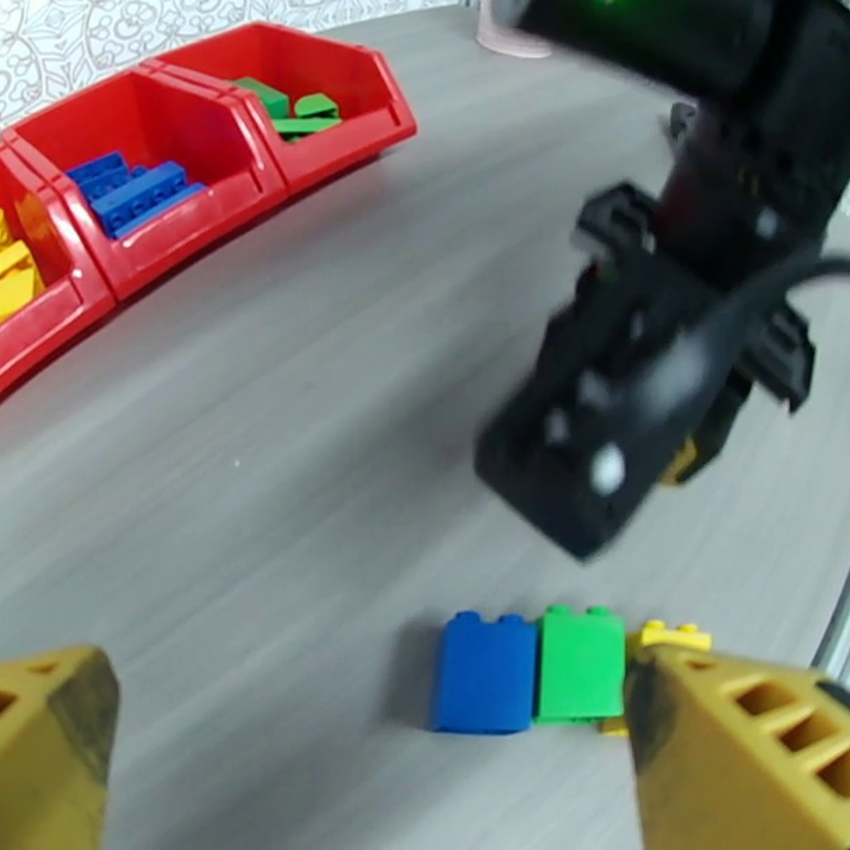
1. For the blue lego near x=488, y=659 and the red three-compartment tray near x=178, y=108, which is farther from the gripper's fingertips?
the red three-compartment tray
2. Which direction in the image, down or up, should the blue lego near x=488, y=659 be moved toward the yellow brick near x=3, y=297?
up
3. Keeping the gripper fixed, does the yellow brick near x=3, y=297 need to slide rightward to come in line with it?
yes
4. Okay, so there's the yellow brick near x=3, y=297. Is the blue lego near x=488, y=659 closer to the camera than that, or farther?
closer
